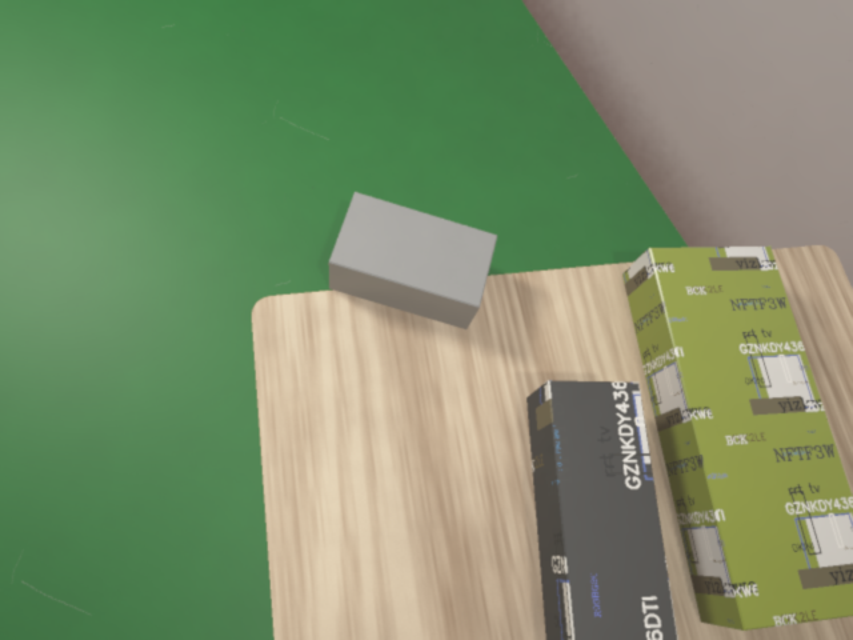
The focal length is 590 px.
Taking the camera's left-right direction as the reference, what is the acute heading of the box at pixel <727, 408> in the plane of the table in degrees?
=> 85 deg
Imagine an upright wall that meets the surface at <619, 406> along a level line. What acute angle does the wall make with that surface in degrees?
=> 90 deg
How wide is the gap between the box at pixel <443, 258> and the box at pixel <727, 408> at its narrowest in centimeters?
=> 10.0 cm
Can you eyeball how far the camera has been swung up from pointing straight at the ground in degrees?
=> 23 deg
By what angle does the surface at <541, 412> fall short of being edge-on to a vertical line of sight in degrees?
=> 0 deg
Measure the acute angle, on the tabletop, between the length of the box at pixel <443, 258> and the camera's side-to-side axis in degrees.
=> 15 deg
